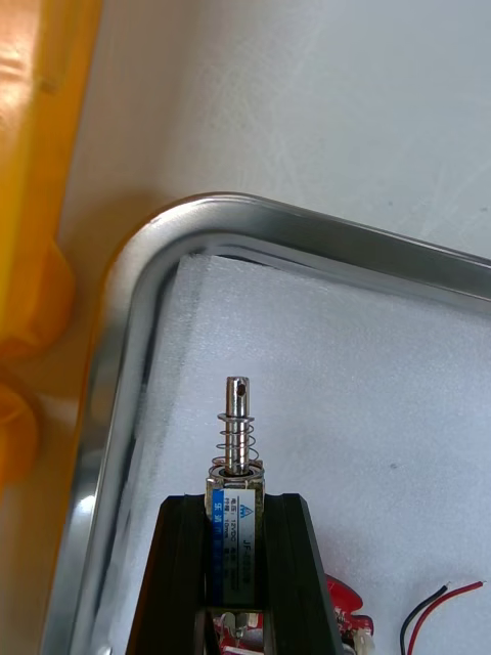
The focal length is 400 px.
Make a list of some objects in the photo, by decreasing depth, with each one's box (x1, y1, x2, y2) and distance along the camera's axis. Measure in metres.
1. red and black wire: [400, 581, 483, 655]; 0.186 m
2. white foam sheet: [94, 256, 491, 655]; 0.163 m
3. metal tray: [41, 194, 491, 655]; 0.118 m

